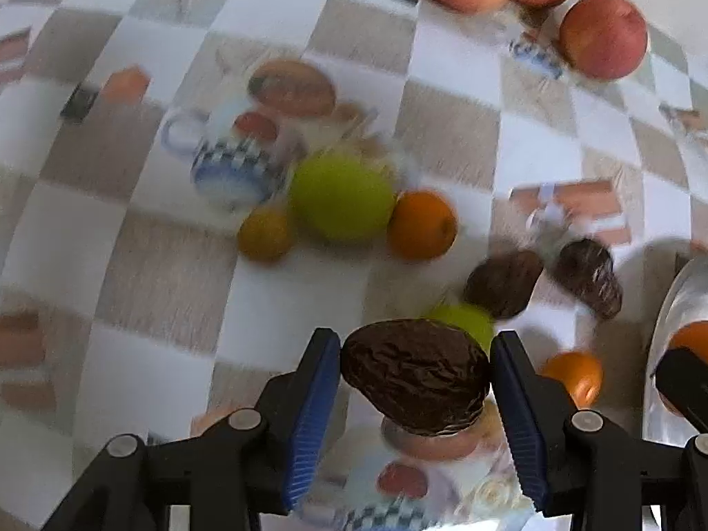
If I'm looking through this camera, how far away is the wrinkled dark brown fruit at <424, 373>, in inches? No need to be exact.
4
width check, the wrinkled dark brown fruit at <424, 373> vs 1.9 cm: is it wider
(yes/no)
Yes
